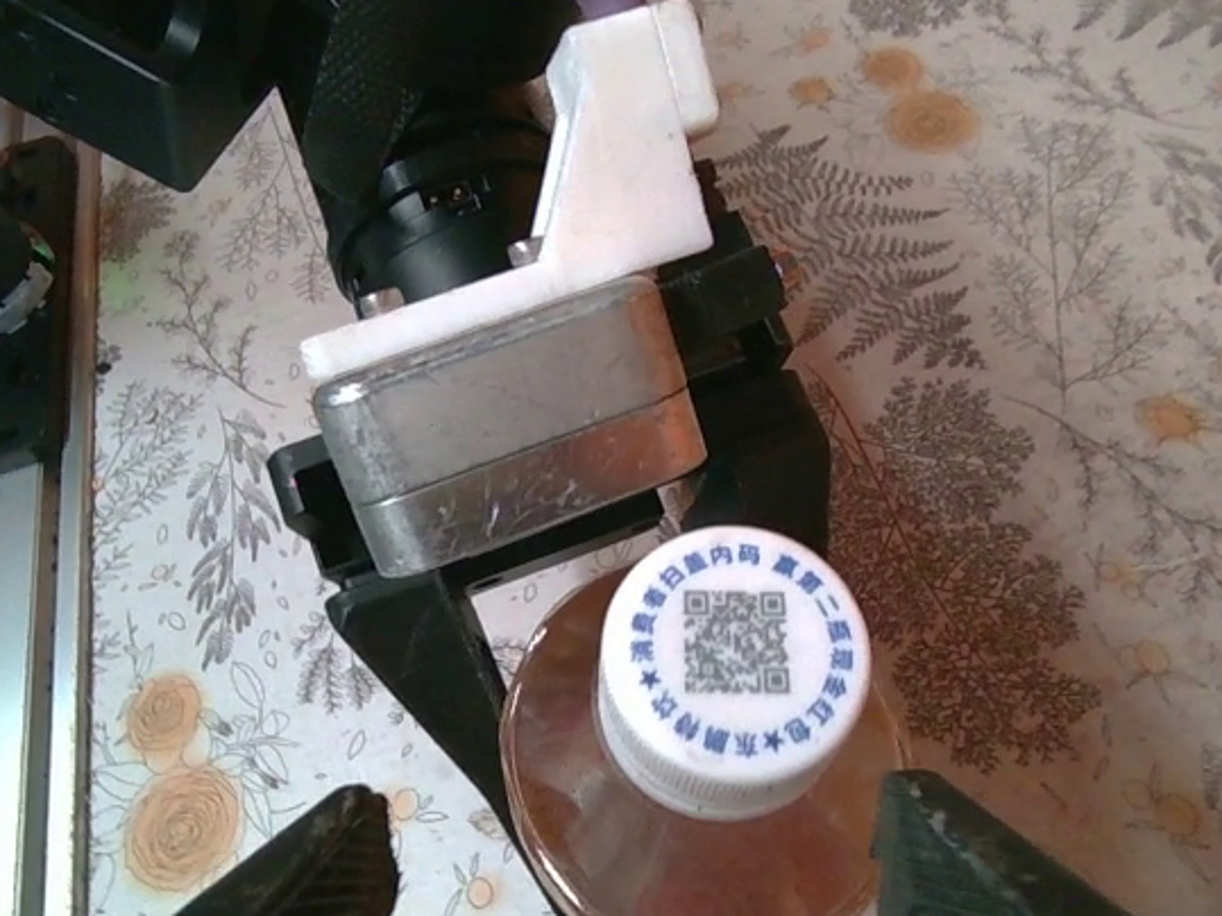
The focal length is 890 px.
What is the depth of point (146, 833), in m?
0.284
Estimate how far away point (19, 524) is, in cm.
34.5
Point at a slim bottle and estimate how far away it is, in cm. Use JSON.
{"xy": [701, 740], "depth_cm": 8.9}
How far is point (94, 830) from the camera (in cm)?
28.6
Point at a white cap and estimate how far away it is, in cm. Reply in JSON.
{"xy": [737, 645], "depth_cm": 9.3}
